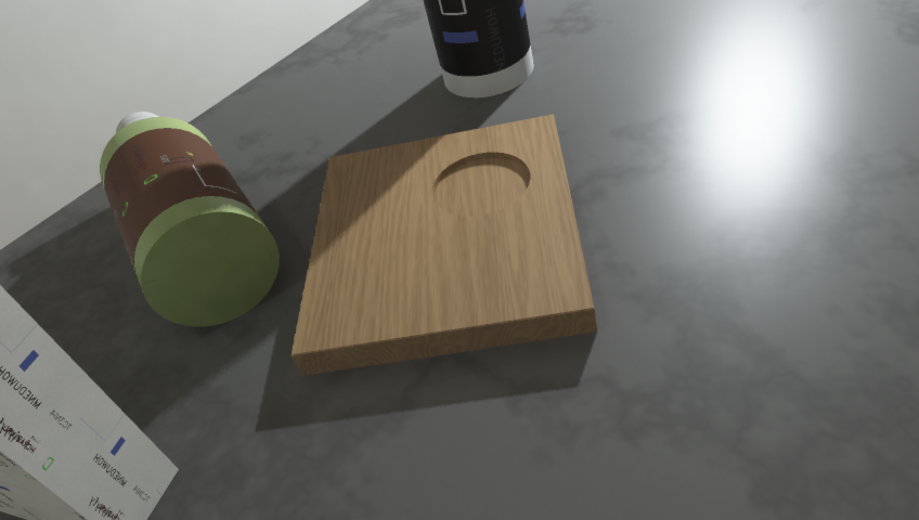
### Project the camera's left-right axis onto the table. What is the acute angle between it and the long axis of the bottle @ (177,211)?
~58 deg

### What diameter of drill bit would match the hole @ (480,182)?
~5.0 centimeters

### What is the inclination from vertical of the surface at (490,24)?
~0 deg

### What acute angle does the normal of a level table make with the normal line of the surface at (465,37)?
~90 deg

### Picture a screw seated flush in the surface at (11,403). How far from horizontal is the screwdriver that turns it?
~0 deg

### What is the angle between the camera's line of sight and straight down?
~47 deg

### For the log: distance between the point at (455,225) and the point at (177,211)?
~12.3 centimeters

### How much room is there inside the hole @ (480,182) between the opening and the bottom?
~0.4 centimeters

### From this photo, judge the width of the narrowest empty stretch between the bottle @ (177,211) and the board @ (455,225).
~1.4 centimeters

